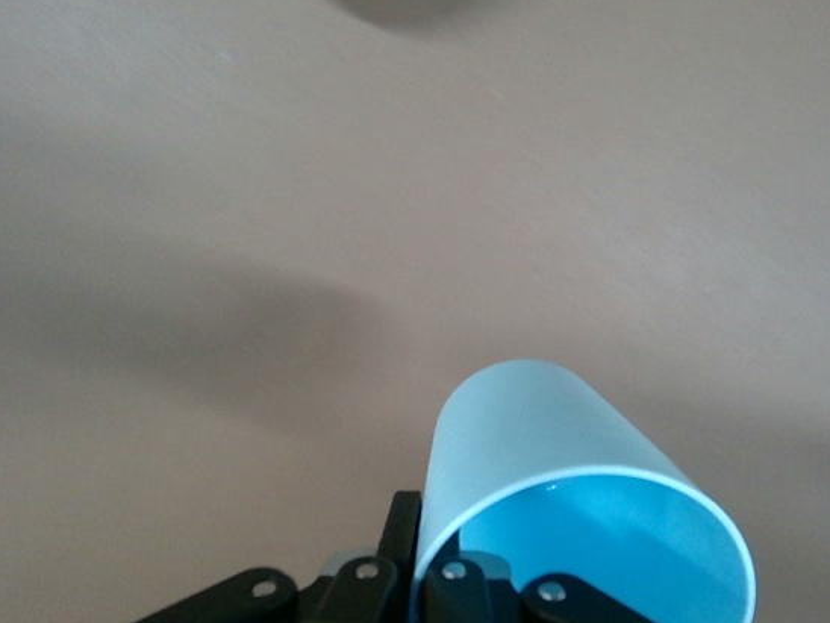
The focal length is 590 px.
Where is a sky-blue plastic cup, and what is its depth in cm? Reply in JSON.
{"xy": [641, 547], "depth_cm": 16.5}
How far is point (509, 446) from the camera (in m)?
0.135
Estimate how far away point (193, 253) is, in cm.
31.9
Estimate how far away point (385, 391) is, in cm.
34.9
